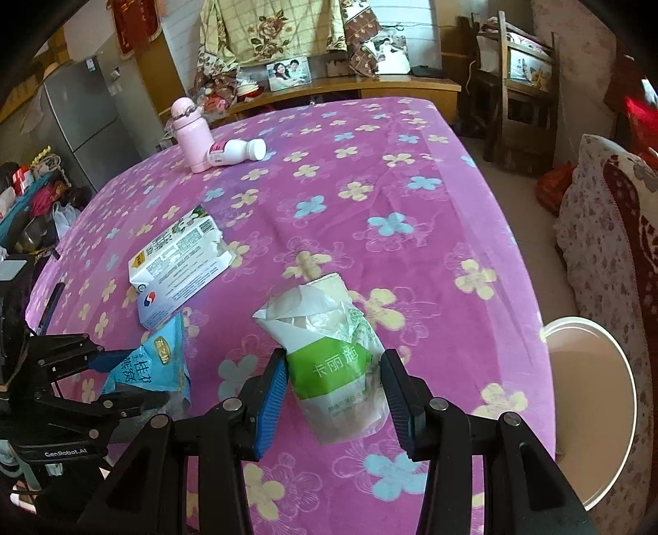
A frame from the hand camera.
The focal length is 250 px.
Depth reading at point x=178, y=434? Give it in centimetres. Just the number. 6.3
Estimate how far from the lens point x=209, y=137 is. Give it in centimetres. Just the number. 39.4
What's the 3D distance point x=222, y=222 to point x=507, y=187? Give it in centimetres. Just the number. 124.2
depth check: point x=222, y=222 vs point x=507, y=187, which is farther point x=507, y=187
